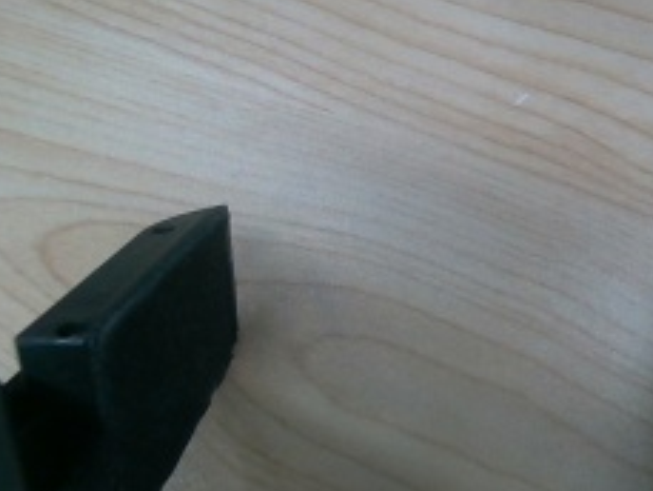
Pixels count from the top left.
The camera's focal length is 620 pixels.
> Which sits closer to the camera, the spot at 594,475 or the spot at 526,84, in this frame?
spot at 594,475
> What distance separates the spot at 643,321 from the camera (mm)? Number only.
96
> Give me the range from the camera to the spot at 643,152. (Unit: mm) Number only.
109
